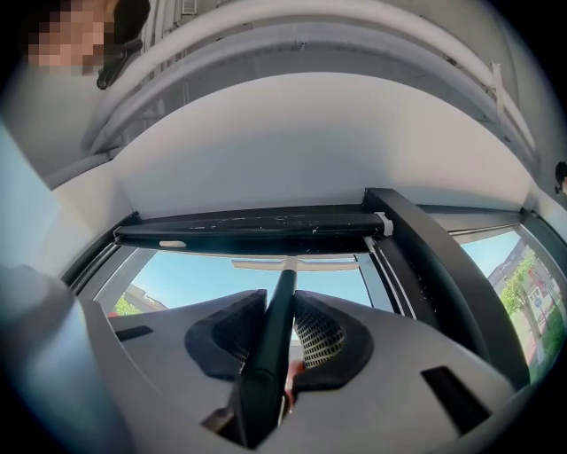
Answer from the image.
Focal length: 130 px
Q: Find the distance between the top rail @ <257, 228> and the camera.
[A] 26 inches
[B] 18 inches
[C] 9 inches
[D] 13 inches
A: C
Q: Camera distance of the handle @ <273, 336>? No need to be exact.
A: 3 inches
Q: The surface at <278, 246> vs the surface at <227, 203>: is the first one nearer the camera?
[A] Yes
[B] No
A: A
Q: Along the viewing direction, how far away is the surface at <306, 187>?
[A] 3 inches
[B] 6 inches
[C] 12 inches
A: C
